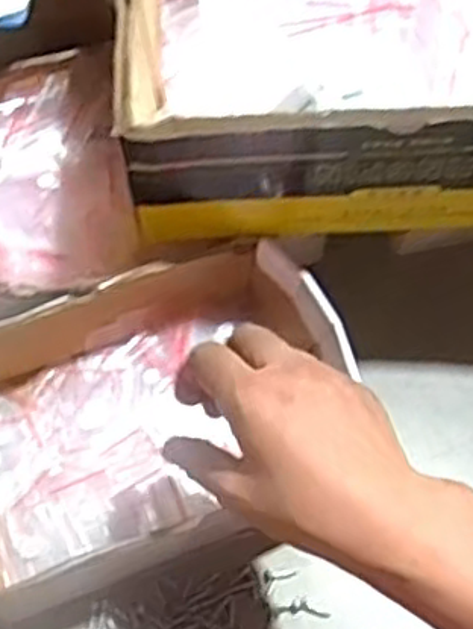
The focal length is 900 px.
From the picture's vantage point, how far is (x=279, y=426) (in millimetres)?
392

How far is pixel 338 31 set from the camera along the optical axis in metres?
0.617

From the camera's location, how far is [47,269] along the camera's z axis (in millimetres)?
587

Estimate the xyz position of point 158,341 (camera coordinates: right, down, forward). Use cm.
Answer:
(-5.1, 1.9, 58.6)

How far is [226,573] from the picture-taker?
524mm

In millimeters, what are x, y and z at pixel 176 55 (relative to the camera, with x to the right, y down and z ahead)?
(-42, -168, 631)

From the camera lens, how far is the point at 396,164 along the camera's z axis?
1.720 ft

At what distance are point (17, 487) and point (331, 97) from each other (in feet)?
0.998

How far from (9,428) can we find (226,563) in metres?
0.160

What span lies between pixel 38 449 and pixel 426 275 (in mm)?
299

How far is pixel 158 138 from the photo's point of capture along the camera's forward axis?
50.4 cm

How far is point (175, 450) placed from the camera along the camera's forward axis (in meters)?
0.451

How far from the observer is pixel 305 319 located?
568 mm

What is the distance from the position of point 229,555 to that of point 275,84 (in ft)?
0.984

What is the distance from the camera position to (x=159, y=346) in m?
0.585

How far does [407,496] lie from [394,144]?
0.207 metres

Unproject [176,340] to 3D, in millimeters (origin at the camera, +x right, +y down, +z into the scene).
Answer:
(-39, 18, 586)
